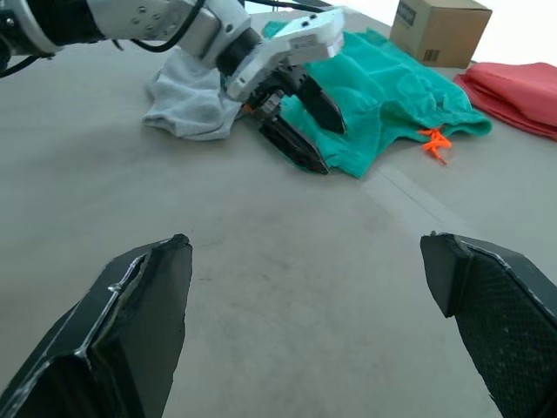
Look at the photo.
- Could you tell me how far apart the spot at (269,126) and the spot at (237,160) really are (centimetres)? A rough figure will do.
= 5
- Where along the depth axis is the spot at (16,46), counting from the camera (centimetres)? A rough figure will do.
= 29
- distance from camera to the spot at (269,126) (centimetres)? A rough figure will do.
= 33
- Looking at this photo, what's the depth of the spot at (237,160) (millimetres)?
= 350
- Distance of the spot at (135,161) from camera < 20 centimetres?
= no
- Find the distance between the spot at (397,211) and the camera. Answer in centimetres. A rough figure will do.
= 31
